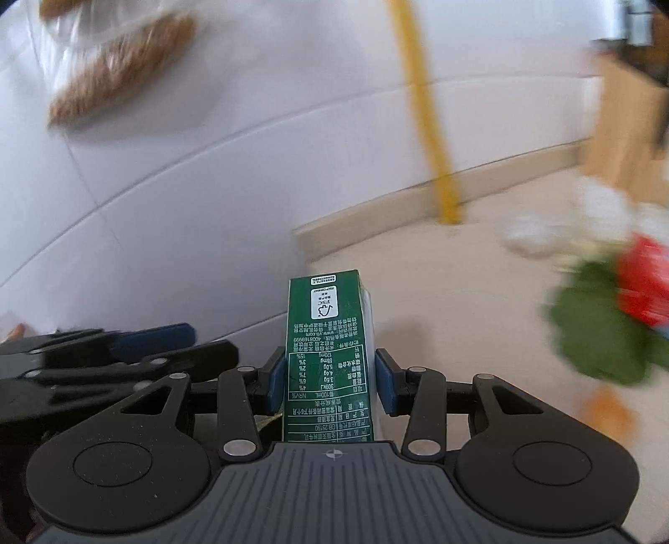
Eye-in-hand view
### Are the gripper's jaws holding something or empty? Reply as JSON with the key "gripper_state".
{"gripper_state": "holding something"}

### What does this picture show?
A black gripper holds a green carton with white printing in front of a pale counter and a white tiled wall, with some blurry items off to the right.

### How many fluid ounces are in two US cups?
Two US cups hold 16 US fluid ounces.

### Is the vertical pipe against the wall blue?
No, it's yellow.

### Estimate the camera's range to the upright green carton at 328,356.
4.9 inches

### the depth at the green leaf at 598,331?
7.1 inches

